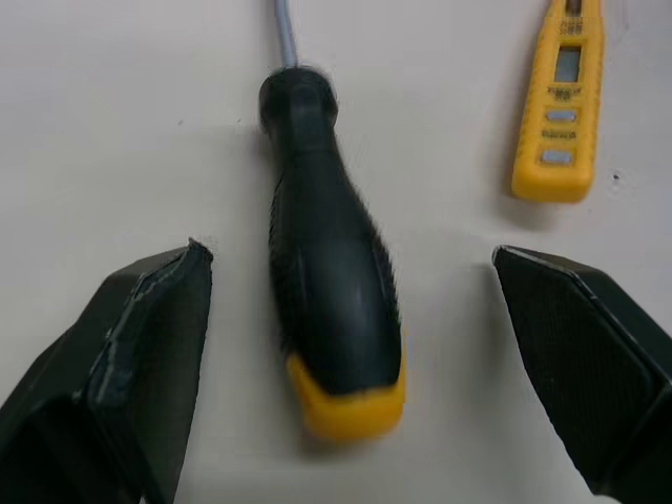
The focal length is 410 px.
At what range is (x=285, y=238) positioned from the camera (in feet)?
0.277

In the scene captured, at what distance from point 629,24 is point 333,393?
6.37 inches

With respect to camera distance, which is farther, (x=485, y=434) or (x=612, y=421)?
(x=485, y=434)

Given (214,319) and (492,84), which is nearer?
(214,319)

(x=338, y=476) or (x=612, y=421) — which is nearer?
(x=612, y=421)

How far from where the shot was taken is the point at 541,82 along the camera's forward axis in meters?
0.119

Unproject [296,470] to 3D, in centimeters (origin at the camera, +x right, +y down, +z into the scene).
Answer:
(-0.8, 4.5, 8.4)

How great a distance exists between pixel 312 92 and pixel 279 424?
0.078m

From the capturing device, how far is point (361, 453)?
0.086 metres

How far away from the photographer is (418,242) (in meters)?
0.109

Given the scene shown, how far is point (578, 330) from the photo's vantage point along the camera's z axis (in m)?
0.068

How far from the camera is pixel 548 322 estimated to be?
3.02 inches

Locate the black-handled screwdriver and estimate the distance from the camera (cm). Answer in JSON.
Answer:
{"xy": [331, 306], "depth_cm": 7.5}

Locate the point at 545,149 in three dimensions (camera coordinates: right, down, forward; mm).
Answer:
(55, -26, 106)

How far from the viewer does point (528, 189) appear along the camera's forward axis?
0.105 m

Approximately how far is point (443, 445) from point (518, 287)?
3.7cm

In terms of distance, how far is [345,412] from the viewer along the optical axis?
2.81 inches
